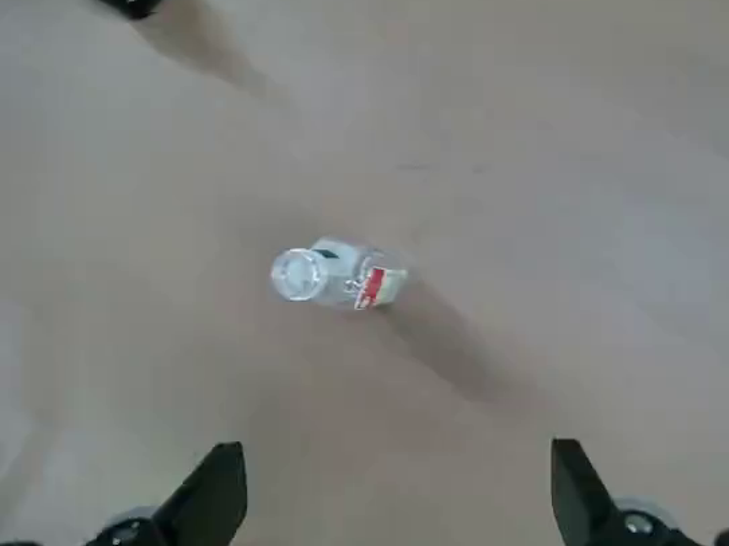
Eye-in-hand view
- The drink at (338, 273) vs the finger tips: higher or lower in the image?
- Higher
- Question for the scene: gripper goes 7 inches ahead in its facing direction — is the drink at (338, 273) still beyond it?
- Yes
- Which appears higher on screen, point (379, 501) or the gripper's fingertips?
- The gripper's fingertips
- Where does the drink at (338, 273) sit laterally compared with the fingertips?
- Left: 7.0 centimeters
